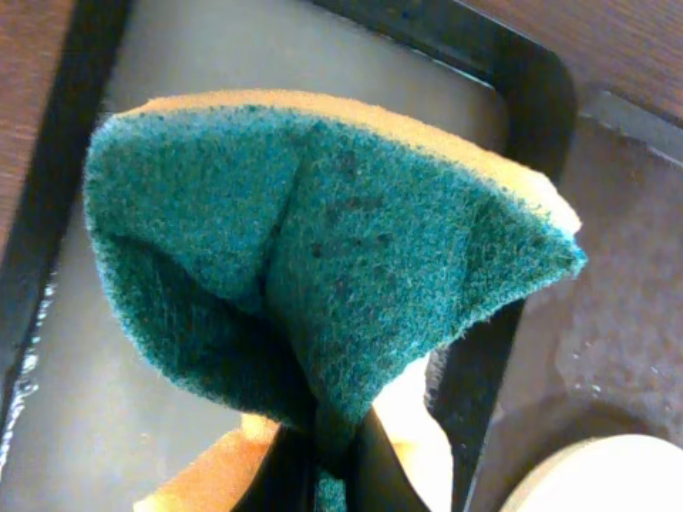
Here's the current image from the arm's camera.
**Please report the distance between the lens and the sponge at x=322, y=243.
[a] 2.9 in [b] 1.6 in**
a

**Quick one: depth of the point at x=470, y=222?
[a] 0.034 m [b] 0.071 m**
b

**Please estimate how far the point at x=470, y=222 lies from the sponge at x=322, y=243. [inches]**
0.9 in

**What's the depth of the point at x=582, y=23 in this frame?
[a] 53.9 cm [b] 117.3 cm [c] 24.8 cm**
c

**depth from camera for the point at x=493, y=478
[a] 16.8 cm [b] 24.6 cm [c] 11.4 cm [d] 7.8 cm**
b

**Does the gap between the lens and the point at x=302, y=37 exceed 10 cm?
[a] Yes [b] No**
a

